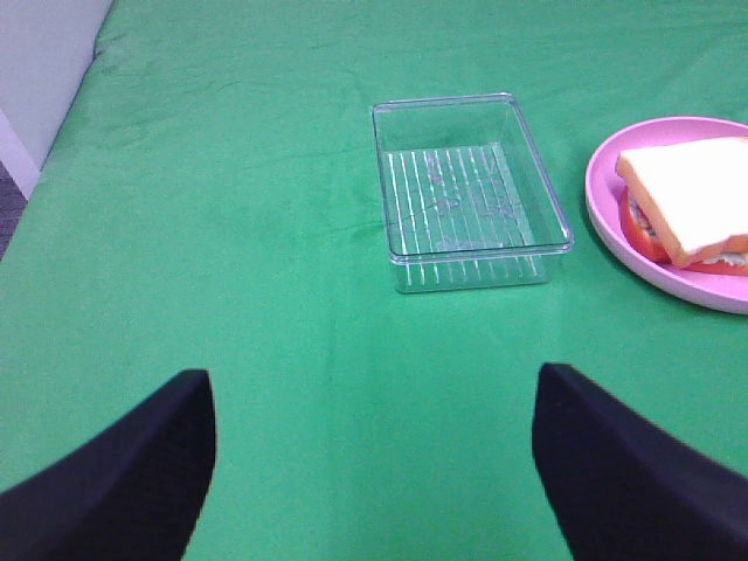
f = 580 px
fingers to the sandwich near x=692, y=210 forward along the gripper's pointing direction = 30.8 centimeters
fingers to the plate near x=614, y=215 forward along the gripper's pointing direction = 36.0 centimeters
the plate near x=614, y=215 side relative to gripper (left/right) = right
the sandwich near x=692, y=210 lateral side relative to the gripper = right
